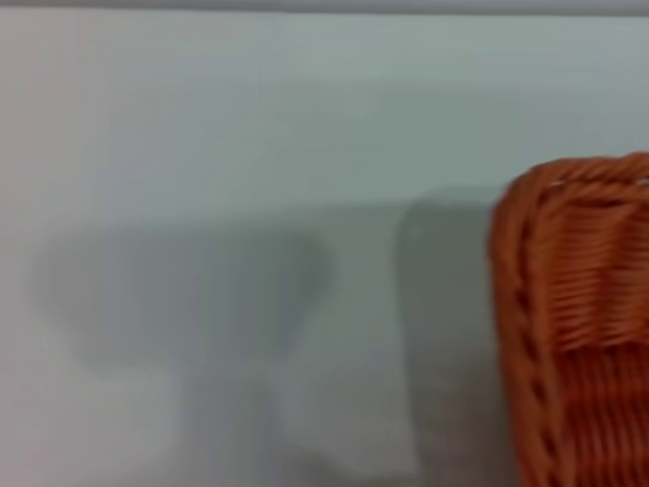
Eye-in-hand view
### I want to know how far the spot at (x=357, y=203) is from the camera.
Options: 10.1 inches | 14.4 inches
14.4 inches

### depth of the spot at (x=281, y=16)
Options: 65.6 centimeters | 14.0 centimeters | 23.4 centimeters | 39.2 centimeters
39.2 centimeters

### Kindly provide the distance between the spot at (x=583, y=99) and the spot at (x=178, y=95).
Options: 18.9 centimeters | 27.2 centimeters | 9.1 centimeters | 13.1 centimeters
18.9 centimeters

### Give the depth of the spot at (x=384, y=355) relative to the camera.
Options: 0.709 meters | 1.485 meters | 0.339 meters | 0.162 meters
0.339 meters

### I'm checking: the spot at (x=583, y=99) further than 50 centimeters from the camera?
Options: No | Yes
No

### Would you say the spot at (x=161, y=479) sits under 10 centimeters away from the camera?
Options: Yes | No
No

